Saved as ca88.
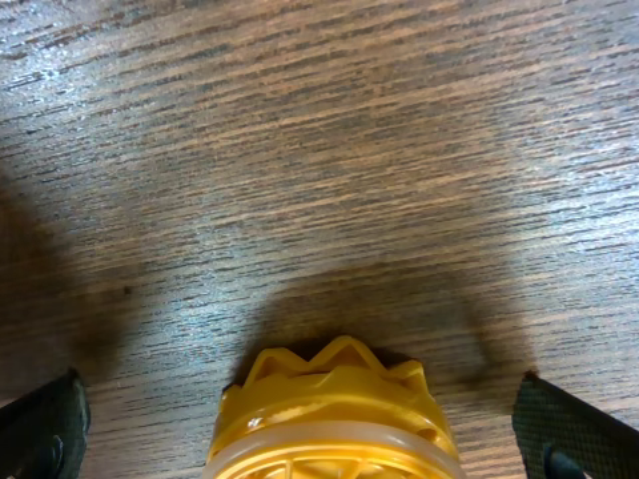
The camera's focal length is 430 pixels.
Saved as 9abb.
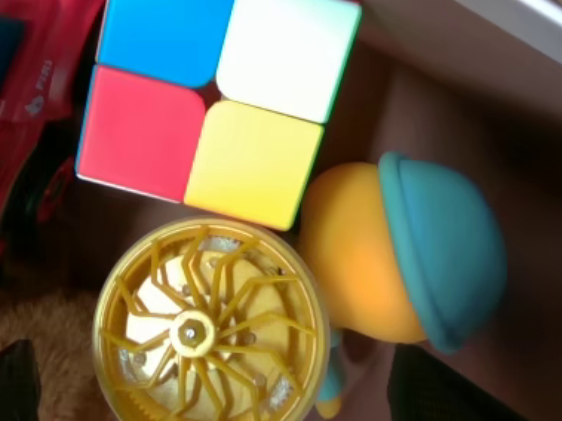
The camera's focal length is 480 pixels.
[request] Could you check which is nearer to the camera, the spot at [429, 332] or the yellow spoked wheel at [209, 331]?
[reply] the yellow spoked wheel at [209, 331]
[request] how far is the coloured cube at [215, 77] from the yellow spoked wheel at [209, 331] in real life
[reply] approximately 5.3 centimetres
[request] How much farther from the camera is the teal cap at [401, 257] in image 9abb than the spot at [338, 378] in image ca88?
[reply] 3.9 centimetres
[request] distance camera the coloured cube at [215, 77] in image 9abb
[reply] approximately 9.7 centimetres
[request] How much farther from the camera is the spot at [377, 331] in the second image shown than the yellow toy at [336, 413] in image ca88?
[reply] 5.7 centimetres
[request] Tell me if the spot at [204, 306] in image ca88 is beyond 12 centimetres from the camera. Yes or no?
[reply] no
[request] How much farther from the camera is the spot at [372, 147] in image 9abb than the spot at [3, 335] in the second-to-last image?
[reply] 6.9 centimetres
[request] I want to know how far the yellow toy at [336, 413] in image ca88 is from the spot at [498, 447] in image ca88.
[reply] approximately 5.8 centimetres
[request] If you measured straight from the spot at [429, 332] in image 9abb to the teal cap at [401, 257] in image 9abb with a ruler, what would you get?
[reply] approximately 2.1 centimetres
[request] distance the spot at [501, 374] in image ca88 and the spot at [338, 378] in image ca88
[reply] approximately 3.9 centimetres
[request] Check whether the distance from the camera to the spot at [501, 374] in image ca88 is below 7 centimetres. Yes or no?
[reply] no
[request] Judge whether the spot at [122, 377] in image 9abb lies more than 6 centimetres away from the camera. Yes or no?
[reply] yes
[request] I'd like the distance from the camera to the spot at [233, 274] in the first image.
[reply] approximately 7.9 centimetres
